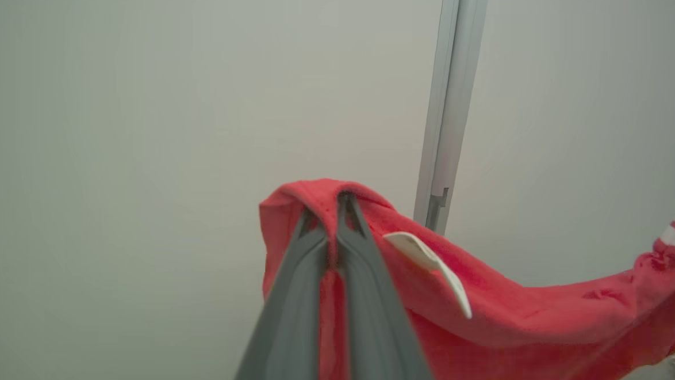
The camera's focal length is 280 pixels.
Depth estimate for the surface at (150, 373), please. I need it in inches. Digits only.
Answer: 18.0
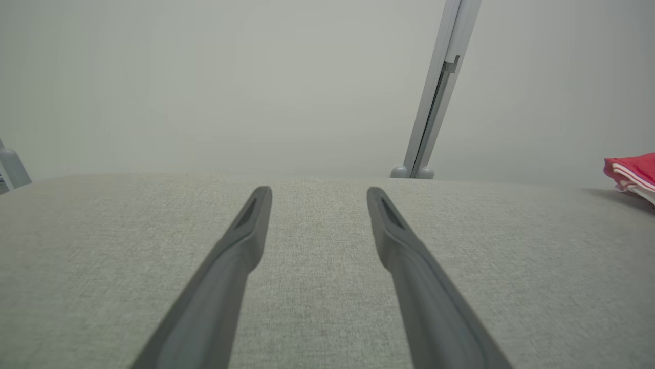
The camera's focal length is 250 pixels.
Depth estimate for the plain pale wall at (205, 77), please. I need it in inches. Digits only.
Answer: 20.5
